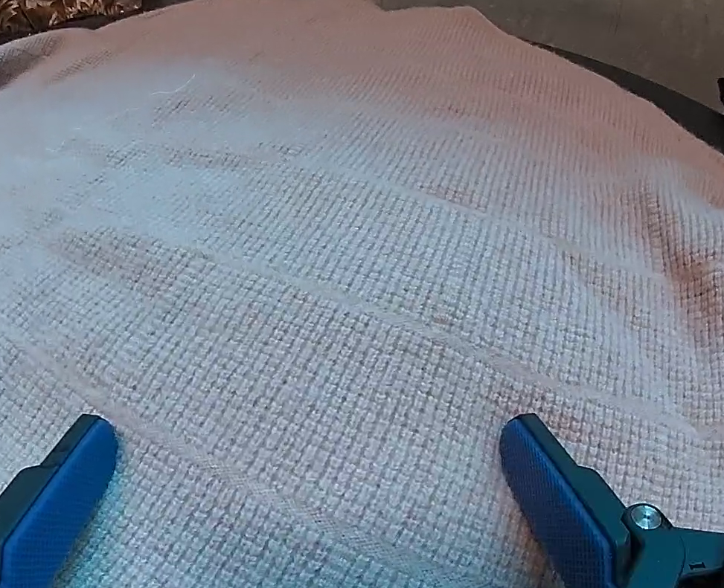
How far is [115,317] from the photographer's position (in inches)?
5.22

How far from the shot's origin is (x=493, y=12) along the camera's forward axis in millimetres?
443

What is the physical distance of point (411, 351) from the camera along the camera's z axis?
0.425ft

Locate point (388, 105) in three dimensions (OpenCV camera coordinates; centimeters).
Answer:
(1.5, -9.8, 22.7)

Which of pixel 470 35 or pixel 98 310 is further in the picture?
pixel 470 35

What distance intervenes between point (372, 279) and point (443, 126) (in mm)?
108

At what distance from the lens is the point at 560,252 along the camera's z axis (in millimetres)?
157

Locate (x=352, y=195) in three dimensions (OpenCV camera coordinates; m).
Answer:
(-0.003, -0.038, 0.174)

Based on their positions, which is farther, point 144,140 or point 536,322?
point 144,140

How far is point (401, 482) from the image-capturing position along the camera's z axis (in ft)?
0.346

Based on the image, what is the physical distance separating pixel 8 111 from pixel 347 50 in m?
0.255

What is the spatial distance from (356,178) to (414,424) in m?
0.105

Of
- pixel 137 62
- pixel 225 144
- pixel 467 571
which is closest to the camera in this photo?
pixel 467 571

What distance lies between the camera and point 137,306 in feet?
0.445

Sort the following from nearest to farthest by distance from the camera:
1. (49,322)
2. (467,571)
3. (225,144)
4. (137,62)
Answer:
(467,571) → (49,322) → (225,144) → (137,62)

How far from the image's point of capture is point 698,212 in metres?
0.168

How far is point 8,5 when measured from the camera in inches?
17.97

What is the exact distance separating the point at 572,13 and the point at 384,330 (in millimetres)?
486

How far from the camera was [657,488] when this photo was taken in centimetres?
10.0

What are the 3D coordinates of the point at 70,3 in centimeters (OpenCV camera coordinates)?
(-40.8, -42.4, 46.4)

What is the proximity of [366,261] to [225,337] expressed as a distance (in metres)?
0.052

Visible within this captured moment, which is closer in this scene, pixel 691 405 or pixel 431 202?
pixel 691 405

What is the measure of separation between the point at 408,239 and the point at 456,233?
1.8 centimetres
